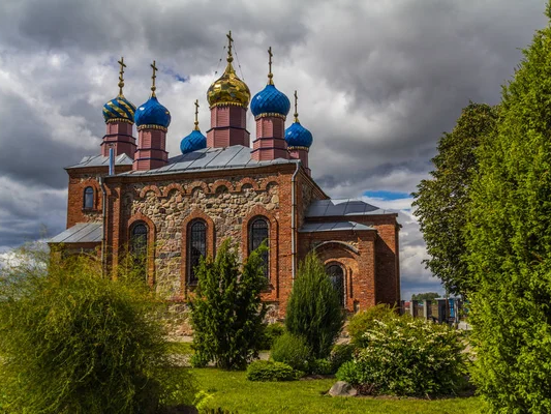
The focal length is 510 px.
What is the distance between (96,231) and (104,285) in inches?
730

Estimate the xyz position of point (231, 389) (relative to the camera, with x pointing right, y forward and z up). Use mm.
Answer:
(-849, 9774, -3477)

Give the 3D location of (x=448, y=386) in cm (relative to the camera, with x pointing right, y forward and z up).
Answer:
(315, 940, -328)

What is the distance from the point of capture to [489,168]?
5.20m

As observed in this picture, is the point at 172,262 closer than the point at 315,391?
No

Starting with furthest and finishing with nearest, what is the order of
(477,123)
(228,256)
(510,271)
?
(477,123) > (228,256) > (510,271)

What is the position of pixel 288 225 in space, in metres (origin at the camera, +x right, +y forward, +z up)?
(0.51, 19.47, -0.69)

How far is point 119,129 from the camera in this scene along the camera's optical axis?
28.4 meters

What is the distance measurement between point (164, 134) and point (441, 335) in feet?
56.6

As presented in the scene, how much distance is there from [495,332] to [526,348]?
0.96 ft

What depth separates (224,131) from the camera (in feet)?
78.1

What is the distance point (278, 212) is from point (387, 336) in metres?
10.3

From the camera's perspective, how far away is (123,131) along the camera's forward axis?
28486 millimetres

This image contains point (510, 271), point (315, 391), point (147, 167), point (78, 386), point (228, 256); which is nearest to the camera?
point (510, 271)

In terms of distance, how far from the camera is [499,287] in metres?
4.78

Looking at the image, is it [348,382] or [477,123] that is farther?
[477,123]

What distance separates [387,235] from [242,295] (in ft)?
31.3

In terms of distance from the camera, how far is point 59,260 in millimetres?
6965

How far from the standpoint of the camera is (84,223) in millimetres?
25865

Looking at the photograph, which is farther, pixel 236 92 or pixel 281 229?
pixel 236 92

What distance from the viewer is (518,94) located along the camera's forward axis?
523cm

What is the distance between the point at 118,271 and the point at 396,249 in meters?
16.0

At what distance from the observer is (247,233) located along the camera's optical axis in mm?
20006
